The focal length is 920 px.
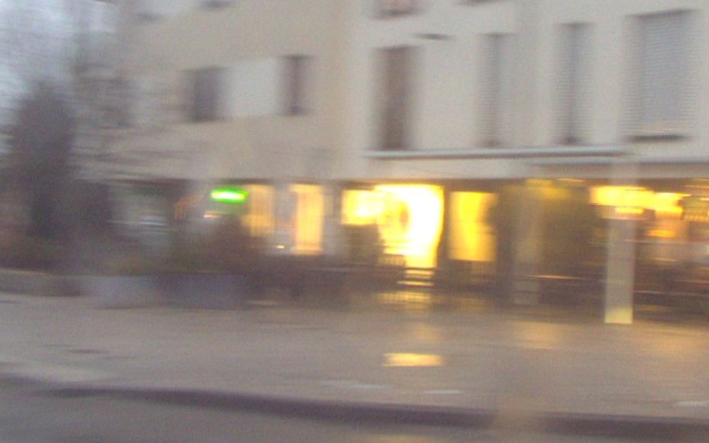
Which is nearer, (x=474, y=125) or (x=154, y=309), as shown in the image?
(x=154, y=309)

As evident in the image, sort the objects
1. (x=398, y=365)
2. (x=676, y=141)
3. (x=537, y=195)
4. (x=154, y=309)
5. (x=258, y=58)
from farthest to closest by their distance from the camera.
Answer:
(x=258, y=58) → (x=537, y=195) → (x=676, y=141) → (x=154, y=309) → (x=398, y=365)

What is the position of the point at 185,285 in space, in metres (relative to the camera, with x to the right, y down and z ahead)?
(-3.08, 1.12, 16.35)

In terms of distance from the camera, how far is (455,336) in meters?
12.1

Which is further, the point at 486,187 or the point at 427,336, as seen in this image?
the point at 486,187

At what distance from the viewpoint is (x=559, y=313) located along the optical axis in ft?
56.1

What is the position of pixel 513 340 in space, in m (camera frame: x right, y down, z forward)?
(1.97, 1.44, 11.79)

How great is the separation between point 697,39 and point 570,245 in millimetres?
5310

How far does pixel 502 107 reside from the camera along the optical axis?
2105 cm

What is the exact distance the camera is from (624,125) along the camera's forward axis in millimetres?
19085

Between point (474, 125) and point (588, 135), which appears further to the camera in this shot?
point (474, 125)

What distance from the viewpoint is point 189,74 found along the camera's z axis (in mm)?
27438

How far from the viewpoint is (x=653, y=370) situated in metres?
9.69

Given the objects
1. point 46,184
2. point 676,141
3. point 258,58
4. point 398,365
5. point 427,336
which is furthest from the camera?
point 258,58

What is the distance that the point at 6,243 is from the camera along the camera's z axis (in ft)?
70.8

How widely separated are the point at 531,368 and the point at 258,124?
55.0 ft

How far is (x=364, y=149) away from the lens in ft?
76.8

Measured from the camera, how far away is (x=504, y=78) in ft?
68.8

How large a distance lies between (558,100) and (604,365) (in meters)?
11.0

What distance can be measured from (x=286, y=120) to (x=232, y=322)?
11.5 metres

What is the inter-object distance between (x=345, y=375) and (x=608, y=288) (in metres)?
9.10

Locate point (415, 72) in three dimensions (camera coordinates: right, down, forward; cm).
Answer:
(143, -343, 2222)

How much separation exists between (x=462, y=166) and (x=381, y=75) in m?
3.37
